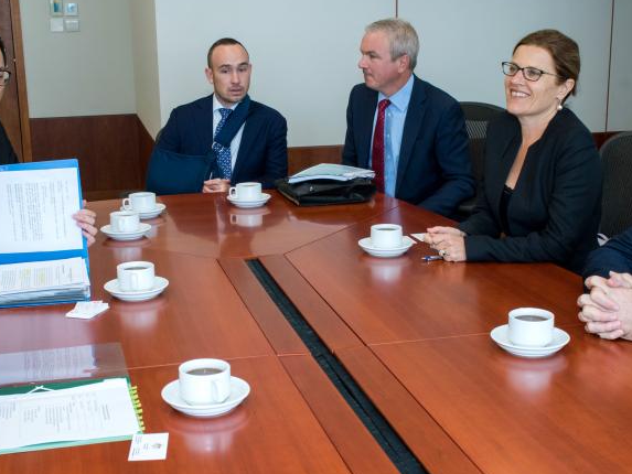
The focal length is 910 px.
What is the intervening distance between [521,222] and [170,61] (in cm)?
243

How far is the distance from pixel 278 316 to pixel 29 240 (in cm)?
74

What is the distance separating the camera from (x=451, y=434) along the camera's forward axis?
1.53 meters

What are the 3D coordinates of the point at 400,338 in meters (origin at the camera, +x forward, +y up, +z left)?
(1.98, -0.22, -0.18)

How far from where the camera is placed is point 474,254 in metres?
2.59

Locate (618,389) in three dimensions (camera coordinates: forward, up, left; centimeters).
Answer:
(170, -28, -56)

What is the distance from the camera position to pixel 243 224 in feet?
10.3

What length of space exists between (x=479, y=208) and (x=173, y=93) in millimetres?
2133

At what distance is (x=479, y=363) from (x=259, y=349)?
0.46 metres

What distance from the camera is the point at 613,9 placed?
5463 mm

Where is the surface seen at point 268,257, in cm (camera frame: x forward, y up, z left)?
(270, -6, 14)

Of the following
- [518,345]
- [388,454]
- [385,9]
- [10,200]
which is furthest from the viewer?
[385,9]

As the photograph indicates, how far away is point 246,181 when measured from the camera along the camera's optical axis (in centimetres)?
431

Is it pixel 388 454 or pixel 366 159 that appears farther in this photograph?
pixel 366 159

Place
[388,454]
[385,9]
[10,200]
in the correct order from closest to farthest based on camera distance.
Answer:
[388,454] → [10,200] → [385,9]

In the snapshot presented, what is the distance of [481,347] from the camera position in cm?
192

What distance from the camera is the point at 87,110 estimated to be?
7159 mm

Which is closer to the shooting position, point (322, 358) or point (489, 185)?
point (322, 358)

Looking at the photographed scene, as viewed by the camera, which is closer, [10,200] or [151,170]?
[10,200]

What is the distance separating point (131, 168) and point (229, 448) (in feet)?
20.2

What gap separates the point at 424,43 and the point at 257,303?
3.29m

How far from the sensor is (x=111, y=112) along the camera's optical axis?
23.7 ft

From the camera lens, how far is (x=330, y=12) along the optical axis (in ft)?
16.4
